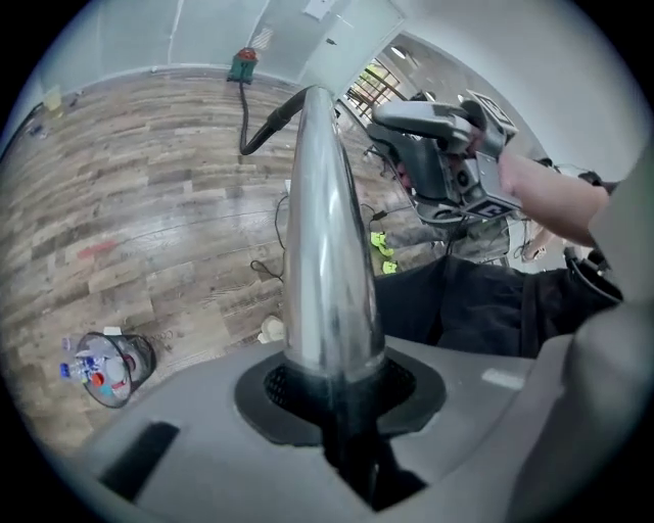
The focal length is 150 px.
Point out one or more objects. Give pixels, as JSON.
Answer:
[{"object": "metal wand", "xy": [321, 236]}]

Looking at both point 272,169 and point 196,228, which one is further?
point 272,169

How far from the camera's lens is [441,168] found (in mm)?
134

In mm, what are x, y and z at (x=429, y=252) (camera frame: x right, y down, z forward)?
(1354, -88, 1937)

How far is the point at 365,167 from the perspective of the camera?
177.6cm

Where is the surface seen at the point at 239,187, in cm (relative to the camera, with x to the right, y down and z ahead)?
(-55.5, -43.2, 79.9)

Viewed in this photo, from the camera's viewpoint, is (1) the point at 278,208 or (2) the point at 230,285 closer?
(2) the point at 230,285

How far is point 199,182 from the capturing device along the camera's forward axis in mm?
666

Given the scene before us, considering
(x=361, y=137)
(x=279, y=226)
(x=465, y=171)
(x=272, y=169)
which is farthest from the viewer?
(x=361, y=137)

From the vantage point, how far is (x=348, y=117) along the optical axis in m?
2.291

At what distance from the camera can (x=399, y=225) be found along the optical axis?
1.713 metres

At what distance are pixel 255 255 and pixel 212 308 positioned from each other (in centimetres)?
32.8

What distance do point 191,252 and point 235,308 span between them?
336mm

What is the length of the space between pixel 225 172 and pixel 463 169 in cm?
112.5

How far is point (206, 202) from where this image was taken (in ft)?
2.190

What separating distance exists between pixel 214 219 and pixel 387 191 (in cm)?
192.5

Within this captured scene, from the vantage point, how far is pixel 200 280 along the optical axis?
563 mm

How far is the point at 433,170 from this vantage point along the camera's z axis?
13.9cm
